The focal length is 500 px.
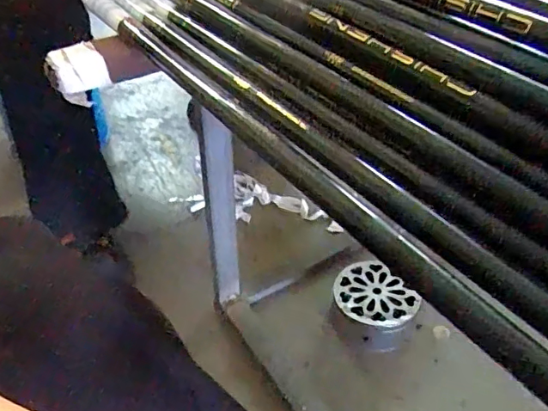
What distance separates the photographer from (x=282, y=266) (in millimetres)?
883

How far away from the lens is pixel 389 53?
310mm

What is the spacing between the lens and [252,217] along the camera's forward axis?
0.99 m

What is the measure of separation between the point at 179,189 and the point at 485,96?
0.84 meters

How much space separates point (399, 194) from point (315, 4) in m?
0.18

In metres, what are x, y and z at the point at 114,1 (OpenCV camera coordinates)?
(-0.140, -0.179, 0.437)

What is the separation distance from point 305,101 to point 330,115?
0.02m

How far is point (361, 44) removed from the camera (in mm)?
327

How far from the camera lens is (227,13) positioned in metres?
0.39

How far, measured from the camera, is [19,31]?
31.59 inches

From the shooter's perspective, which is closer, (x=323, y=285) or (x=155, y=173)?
(x=323, y=285)

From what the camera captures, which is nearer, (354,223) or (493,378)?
(354,223)

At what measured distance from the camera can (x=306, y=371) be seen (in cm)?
71.5

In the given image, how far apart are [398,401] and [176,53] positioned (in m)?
0.60

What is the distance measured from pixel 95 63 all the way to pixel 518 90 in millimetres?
306

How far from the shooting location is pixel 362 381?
75.6 cm

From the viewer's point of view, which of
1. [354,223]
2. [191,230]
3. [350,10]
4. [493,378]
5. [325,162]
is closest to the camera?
[354,223]

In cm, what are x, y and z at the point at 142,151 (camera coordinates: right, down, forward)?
(-30.5, -12.4, 115.1)

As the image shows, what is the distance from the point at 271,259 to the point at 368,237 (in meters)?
0.68

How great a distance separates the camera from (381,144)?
28.1cm

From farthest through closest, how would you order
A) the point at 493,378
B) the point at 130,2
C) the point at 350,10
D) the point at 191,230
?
the point at 191,230 → the point at 493,378 → the point at 130,2 → the point at 350,10

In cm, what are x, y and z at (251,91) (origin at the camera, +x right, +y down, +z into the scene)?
(-1.5, -7.5, 32.6)
